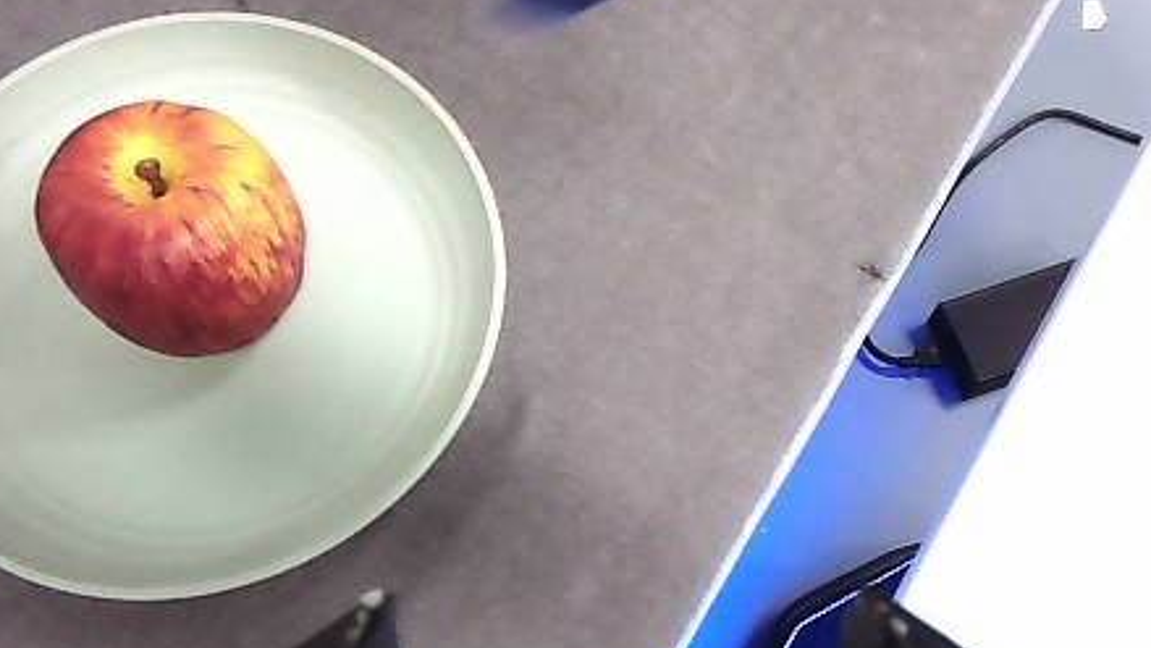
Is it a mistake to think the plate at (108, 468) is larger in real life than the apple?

no

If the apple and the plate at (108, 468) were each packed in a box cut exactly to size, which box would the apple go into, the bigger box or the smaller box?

the smaller box

